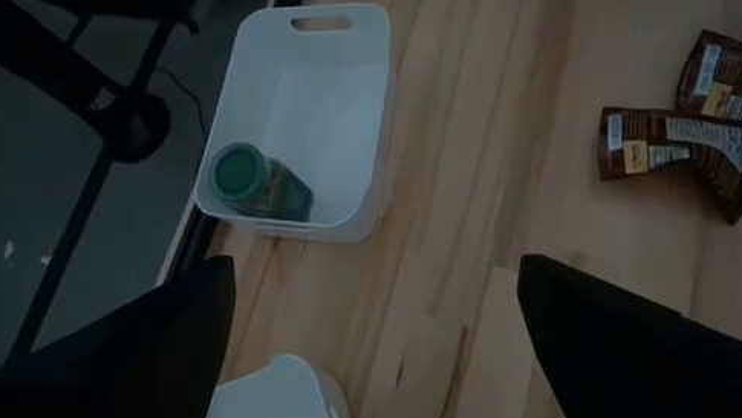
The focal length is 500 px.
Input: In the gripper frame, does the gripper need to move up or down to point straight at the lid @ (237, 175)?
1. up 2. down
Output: 2
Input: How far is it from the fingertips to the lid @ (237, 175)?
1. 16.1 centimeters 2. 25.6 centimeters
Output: 2
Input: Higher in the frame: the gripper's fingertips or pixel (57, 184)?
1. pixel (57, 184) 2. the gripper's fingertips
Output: 1
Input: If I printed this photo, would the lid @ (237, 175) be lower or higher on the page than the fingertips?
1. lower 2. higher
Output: 2
